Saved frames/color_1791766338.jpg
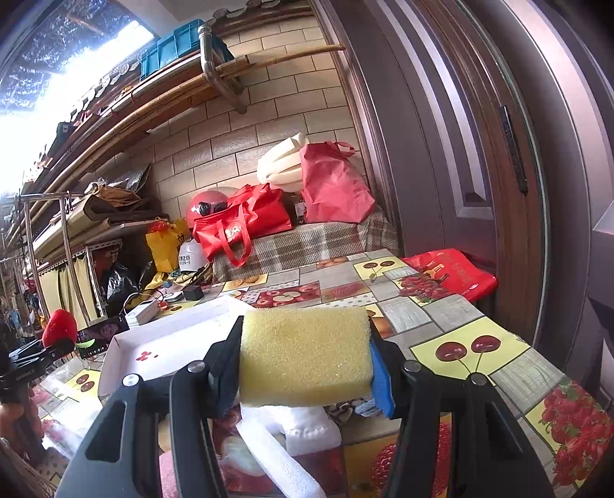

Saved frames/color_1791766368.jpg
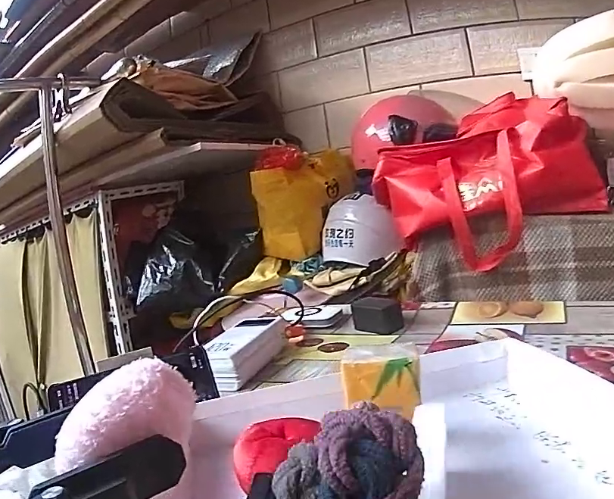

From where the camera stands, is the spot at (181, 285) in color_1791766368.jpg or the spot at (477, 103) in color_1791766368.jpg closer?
the spot at (477, 103) in color_1791766368.jpg
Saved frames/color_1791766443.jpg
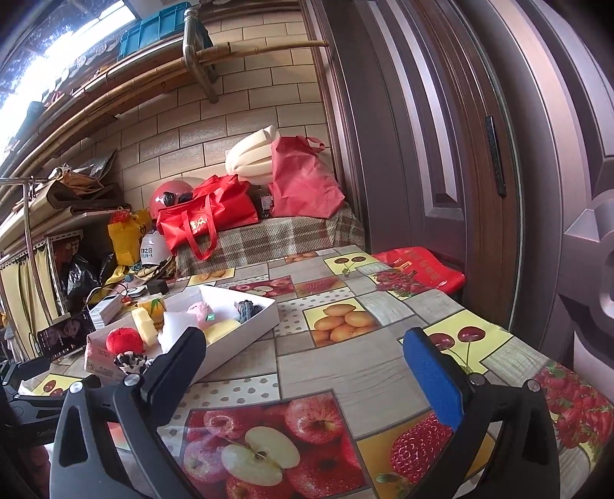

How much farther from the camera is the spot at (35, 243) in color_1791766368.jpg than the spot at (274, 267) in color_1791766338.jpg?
398mm
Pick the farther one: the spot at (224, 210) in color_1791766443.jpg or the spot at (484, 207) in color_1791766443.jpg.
the spot at (224, 210) in color_1791766443.jpg
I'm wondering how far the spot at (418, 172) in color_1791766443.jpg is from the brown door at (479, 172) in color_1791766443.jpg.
408mm
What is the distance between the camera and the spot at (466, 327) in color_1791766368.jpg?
577mm
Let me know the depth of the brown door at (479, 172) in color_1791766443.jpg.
363mm
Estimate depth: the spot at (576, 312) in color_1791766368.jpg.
538mm
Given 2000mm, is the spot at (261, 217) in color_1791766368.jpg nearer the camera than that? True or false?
true
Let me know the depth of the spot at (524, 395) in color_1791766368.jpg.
351mm
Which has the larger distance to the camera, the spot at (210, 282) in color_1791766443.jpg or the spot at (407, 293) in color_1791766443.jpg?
the spot at (210, 282) in color_1791766443.jpg
